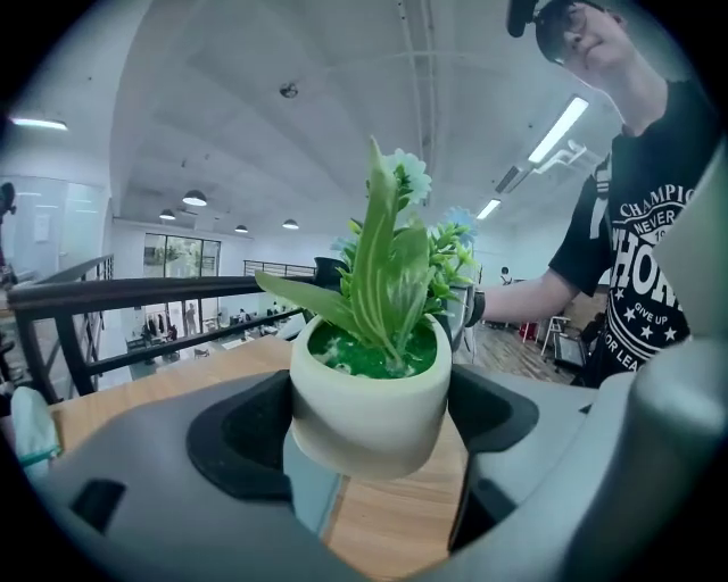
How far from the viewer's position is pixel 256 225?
5921mm

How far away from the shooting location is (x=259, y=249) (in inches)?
242.82

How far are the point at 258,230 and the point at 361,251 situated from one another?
7.619m

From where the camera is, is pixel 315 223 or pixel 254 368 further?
pixel 315 223

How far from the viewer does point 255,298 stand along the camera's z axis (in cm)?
666.1

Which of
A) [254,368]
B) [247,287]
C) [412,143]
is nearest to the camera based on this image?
[254,368]

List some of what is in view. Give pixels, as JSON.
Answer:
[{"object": "shirt", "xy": [644, 272]}]

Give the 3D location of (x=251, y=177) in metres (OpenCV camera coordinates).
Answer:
(-3.150, -3.024, 3.740)

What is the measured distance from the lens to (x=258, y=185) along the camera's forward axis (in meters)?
4.202

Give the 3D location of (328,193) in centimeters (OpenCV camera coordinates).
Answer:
(-123.4, -302.9, 507.7)

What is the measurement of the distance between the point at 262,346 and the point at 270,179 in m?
5.231

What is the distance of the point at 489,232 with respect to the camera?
454.9 centimetres

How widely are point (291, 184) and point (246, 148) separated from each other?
185.1cm

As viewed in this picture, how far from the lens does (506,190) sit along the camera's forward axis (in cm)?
238.2

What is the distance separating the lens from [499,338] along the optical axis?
3.285 m

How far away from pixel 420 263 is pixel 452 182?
183.32 inches

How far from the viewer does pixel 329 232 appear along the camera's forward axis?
591.2 cm

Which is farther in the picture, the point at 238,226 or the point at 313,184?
the point at 238,226
